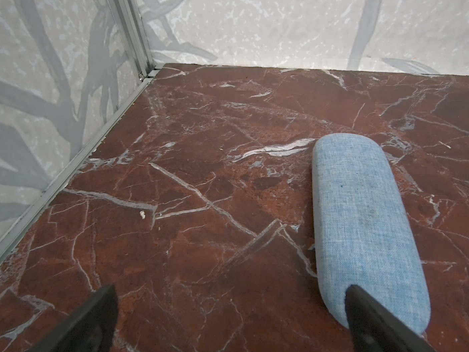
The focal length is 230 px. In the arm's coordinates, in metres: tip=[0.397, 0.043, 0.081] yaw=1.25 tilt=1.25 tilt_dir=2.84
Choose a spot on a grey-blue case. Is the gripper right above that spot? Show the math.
Grey-blue case: at (365, 227)
Spot straight below the gripper: (238, 339)
Error right in the image ~ 0.087 m
Error up in the image ~ 0.049 m
Image right, in the arm's axes = (cos(yaw), sin(yaw)) = (cos(1.25), sin(1.25)) = (0.315, 0.949)
Image up, in the arm's axes = (-sin(yaw), cos(yaw)) = (-0.949, 0.315)
Move = error right * image right + error up * image up = 0.087 * (0.315, 0.949) + 0.049 * (-0.949, 0.315) = (-0.019, 0.098) m
New position = tip + move = (0.397, 0.043) + (-0.019, 0.098) = (0.378, 0.141) m
Length of the move = sqrt((-0.019)**2 + 0.098**2) = 0.100 m
Lined up (within 0.02 m)? 0.100 >= 0.02, so no
